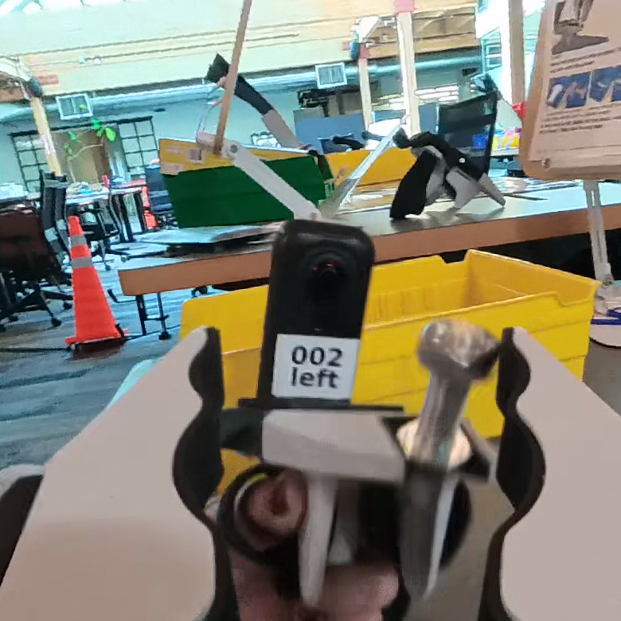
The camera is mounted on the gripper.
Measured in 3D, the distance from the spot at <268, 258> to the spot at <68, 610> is 710 mm.
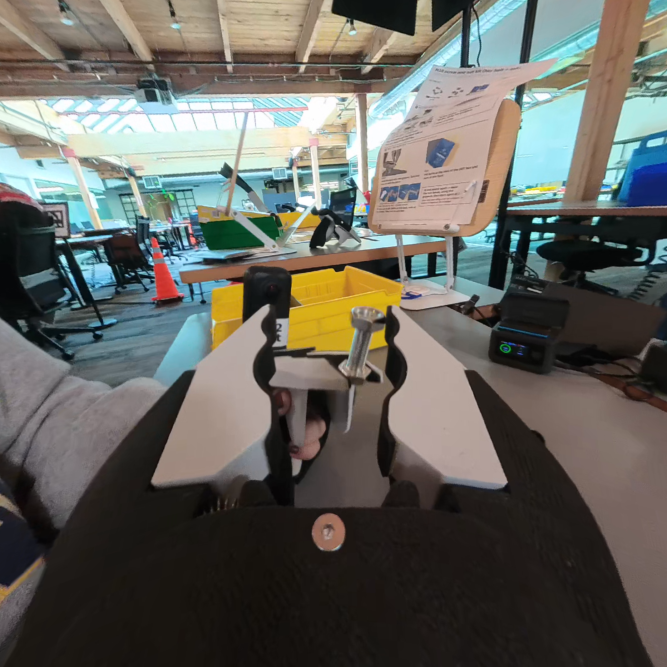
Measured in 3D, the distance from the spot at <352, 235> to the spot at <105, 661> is 939 mm.
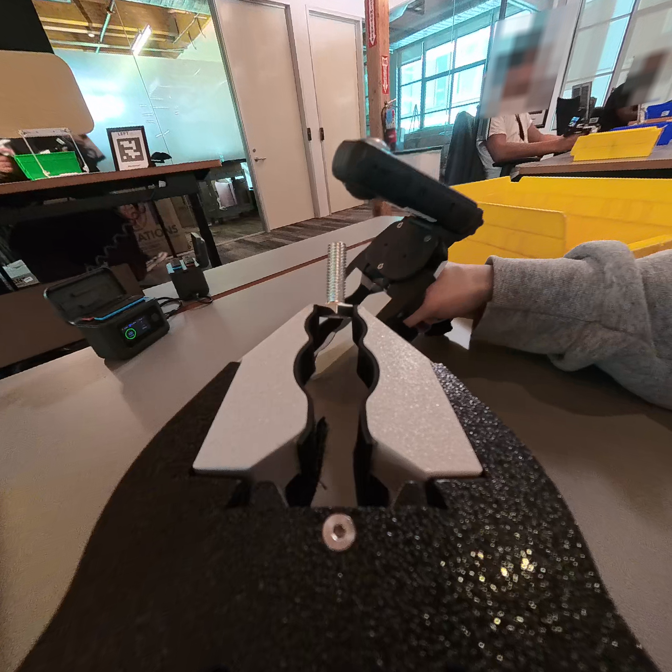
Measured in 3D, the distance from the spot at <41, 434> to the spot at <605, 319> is 453 mm.
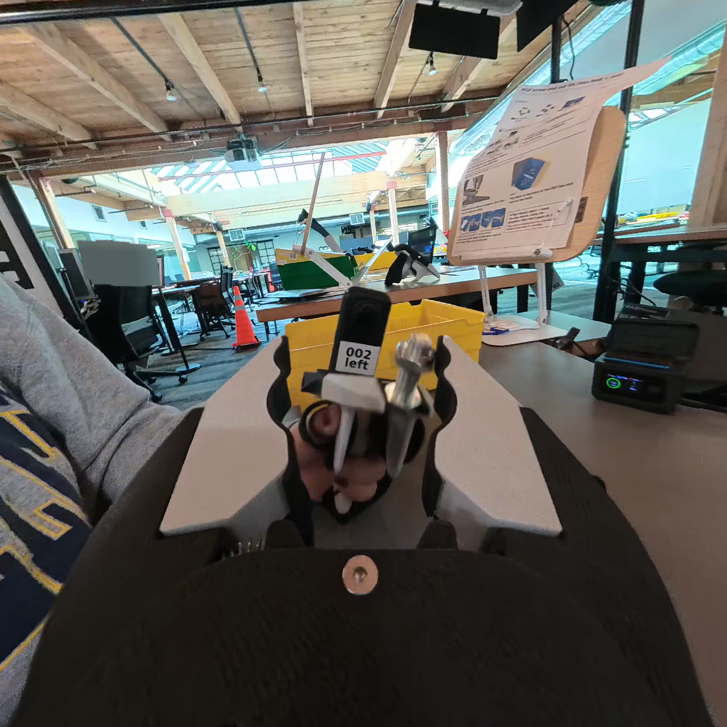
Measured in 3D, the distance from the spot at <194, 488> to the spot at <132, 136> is 7062 mm.
